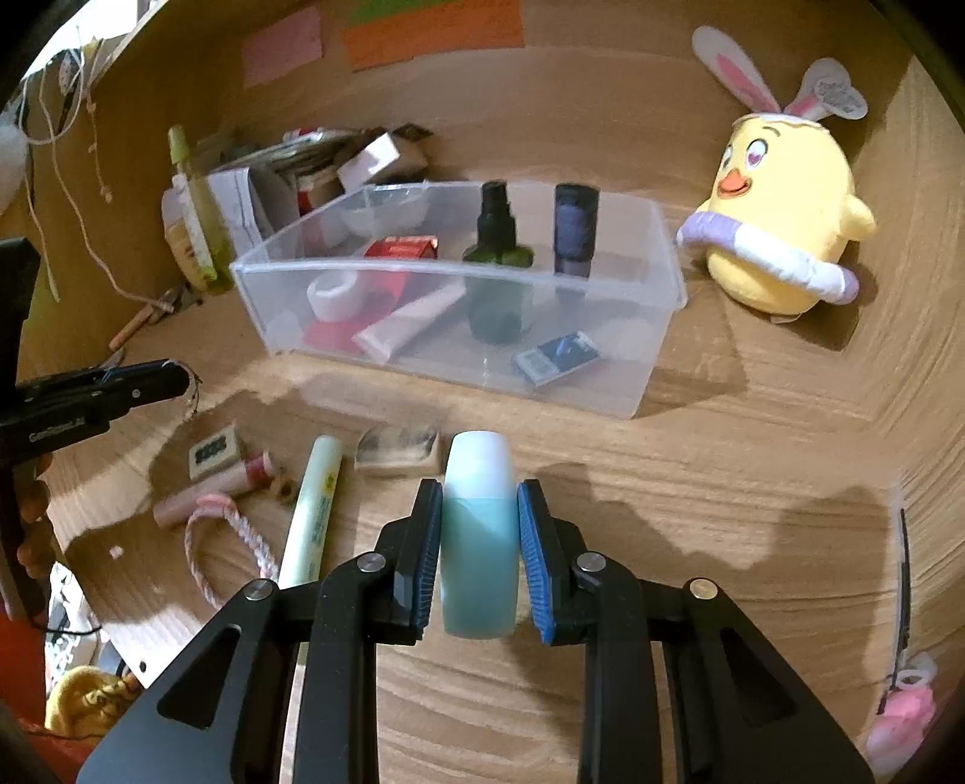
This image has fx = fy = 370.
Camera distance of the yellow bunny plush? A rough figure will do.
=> 7 in
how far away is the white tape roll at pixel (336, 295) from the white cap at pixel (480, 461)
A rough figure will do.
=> 5 in
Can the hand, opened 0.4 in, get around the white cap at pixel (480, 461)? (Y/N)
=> N
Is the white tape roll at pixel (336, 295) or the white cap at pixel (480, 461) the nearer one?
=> the white cap
